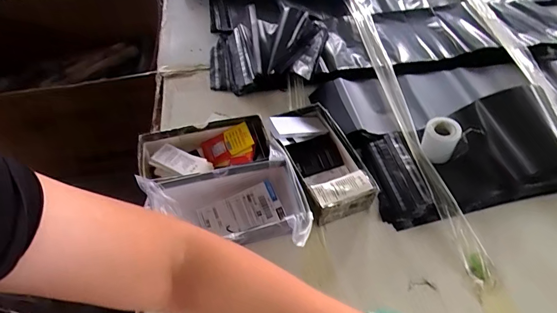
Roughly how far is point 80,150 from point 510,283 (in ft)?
3.714

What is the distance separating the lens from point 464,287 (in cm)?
52.3

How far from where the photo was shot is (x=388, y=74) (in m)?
0.740

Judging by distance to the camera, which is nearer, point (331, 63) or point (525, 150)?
point (525, 150)

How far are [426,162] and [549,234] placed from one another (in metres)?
0.206

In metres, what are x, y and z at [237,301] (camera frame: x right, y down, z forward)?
(-0.039, 0.136, 0.345)

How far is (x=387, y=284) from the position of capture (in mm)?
531

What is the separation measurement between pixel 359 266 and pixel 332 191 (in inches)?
4.60

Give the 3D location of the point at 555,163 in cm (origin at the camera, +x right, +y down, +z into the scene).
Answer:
(42.0, 1.1, 55.6)

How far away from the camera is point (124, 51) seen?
1159 mm

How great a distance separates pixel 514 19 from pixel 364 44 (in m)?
0.374

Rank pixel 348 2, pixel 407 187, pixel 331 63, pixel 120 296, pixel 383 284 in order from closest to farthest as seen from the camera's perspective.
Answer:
pixel 120 296, pixel 383 284, pixel 407 187, pixel 331 63, pixel 348 2

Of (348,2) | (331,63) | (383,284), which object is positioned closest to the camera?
(383,284)

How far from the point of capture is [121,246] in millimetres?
308

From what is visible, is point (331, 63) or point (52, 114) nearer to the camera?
point (331, 63)

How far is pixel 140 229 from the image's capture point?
31.4 cm

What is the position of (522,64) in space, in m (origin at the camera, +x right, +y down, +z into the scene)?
(0.492, -0.185, 0.739)

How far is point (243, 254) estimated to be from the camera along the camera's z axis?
0.349 metres

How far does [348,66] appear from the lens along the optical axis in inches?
29.52

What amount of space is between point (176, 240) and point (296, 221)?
0.234 metres

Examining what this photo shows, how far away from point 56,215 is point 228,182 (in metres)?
0.332

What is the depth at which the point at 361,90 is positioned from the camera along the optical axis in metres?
0.755
